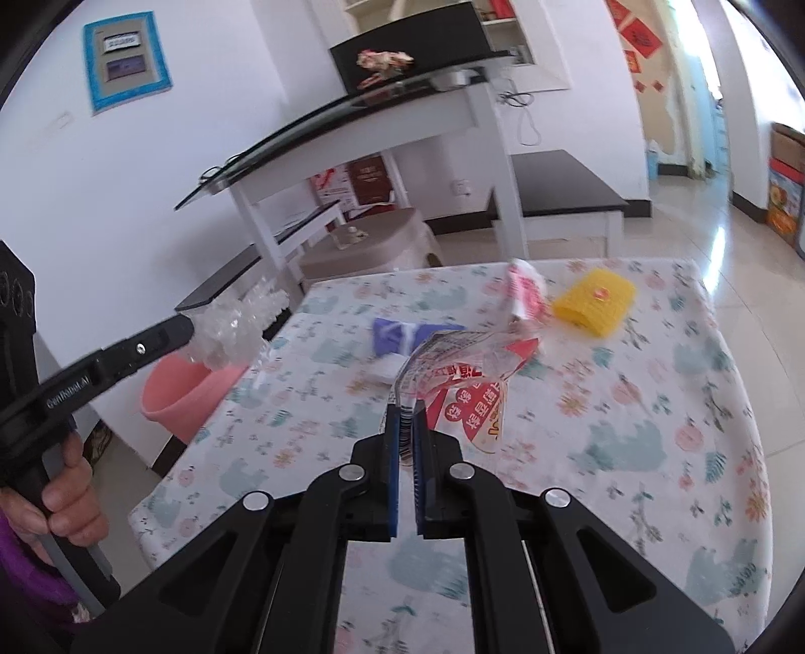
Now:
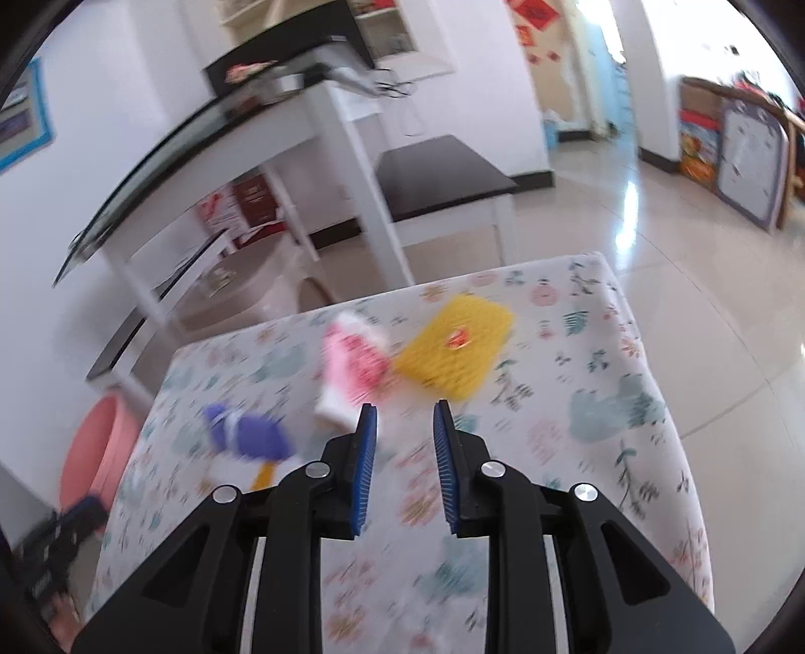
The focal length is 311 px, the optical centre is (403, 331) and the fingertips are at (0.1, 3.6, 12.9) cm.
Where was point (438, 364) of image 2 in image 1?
[588, 308]
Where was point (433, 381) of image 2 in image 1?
[580, 322]
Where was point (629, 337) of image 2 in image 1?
[711, 317]
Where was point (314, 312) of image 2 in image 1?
[474, 266]
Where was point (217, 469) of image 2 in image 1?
[379, 369]
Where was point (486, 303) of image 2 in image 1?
[618, 277]
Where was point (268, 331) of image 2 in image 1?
[428, 275]
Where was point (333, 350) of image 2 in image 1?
[516, 282]
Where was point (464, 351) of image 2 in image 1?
[606, 304]
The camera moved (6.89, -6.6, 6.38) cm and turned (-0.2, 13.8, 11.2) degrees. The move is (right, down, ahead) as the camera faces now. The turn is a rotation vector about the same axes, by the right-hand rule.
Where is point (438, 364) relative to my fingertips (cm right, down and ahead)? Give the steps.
Same point in image 1: (588, 308)
Lens distortion: too large to triangulate
Depth ≈ 19.6 cm
Right of the camera = (x - centre x) * depth / focal length = (438 - 403) * 19.6 / 311 = 2.2 cm
Down from the camera = (y - centre y) * depth / focal length = (364 - 331) * 19.6 / 311 = 2.1 cm
From the fingertips = (right, down, depth) - fingertips = (2.2, 2.1, 19.6) - (0.1, 3.6, 12.9) = (2.1, -1.5, 6.7) cm
Between the fingers? no
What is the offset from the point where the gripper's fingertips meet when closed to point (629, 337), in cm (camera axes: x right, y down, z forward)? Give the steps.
Same point in image 1: (711, 317)
Lens distortion: too large to triangulate
Depth ≈ 16.7 cm
Right of the camera ≈ 15.0 cm
Down from the camera ≈ 0.4 cm
From the fingertips = (right, down, depth) - fingertips = (15.0, 0.4, 16.7) - (0.1, 3.6, 12.9) = (14.9, -3.2, 3.8) cm
Between the fingers? no
